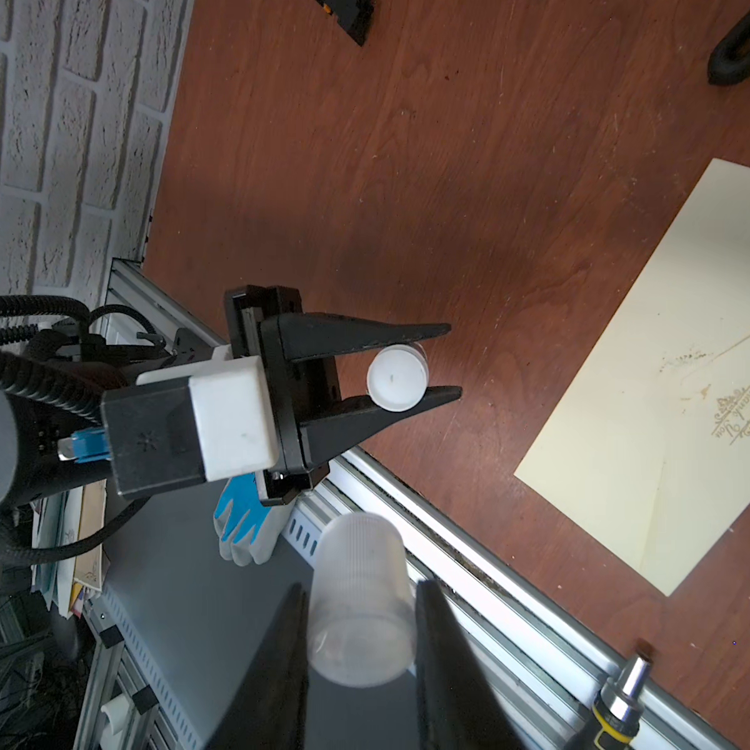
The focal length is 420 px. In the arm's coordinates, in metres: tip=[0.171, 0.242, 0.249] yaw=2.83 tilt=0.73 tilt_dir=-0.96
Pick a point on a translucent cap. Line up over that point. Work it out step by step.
Translucent cap: at (357, 622)
Where the gripper would land: (356, 605)
Gap right in the image ≈ 0.007 m
Gap up in the image ≈ 0.002 m
Image right, in the arm's axes = (cos(yaw), sin(yaw)) = (cos(2.83), sin(2.83)) = (-0.952, 0.307)
Image up, in the arm's axes = (-sin(yaw), cos(yaw)) = (-0.307, -0.952)
Move = gap right × image right + gap up × image up = 0.007 × (-0.952, 0.307) + 0.002 × (-0.307, -0.952) = (-0.007, 0.000) m
New position = tip + move = (0.171, 0.242) + (-0.007, 0.000) = (0.164, 0.242) m
Length of the move = √((-0.007)² + 0.000²) = 0.007 m
Lined up to begin with (within 0.02 m)? 0.007 < 0.02, so yes
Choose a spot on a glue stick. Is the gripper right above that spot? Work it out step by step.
Glue stick: at (395, 378)
Where the gripper would land: (356, 605)
Gap right in the image ≈ -0.037 m, after correcting for the viewing angle (in raw pixels, the point is right of the landing spot)
Gap up in the image ≈ 0.041 m
Image right, in the arm's axes = (cos(yaw), sin(yaw)) = (cos(2.83), sin(2.83)) = (-0.952, 0.307)
Image up, in the arm's axes = (-sin(yaw), cos(yaw)) = (-0.307, -0.952)
Move = gap right × image right + gap up × image up = -0.037 × (-0.952, 0.307) + 0.041 × (-0.307, -0.952) = (0.023, -0.050) m
New position = tip + move = (0.171, 0.242) + (0.023, -0.050) = (0.194, 0.192) m
Length of the move = √(0.023² + (-0.050)²) = 0.055 m
Lined up (within 0.02 m)? 0.055 ≥ 0.02, so no
